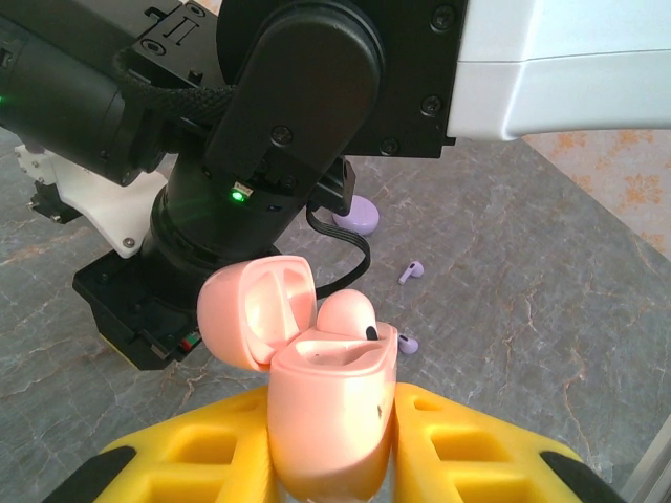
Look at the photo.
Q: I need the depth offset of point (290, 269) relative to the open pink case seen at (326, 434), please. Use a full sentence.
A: Seen from the camera, point (290, 269) lies further off than the open pink case seen at (326, 434) by about 0.031 meters.
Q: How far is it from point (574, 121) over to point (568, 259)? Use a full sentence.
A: The estimated distance from point (568, 259) to point (574, 121) is 0.469 meters.
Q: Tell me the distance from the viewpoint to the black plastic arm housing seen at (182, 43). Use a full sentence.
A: The black plastic arm housing seen at (182, 43) has a depth from the camera of 0.135 meters.
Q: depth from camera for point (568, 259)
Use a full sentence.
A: From the lens, point (568, 259) is about 0.521 meters away.
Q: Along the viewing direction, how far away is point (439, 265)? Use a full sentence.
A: Seen from the camera, point (439, 265) lies at a depth of 0.442 meters.
